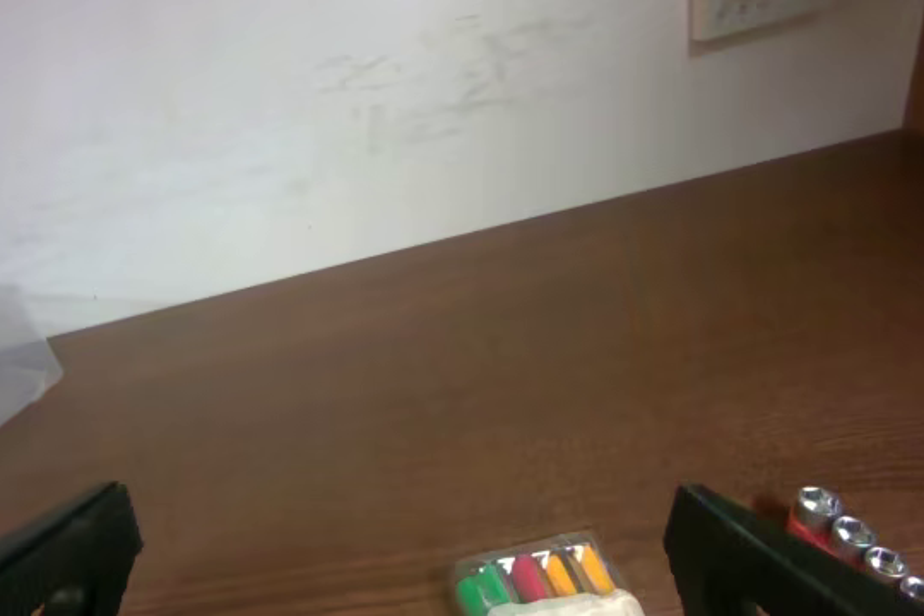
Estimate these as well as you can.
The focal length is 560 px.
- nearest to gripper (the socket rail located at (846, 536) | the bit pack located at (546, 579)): bit pack
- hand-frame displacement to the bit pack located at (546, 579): right by 6.3 cm; down by 13.1 cm; forward by 9.3 cm
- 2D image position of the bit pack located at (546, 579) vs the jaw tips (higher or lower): lower
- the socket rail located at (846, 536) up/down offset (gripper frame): down by 10.3 cm
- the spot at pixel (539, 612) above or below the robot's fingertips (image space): below
